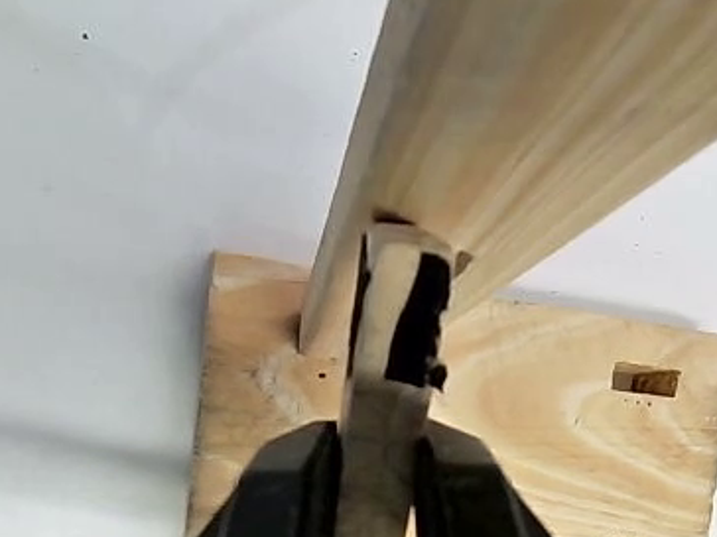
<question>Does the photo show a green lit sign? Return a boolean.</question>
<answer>False</answer>
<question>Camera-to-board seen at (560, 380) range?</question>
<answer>20.2 cm</answer>
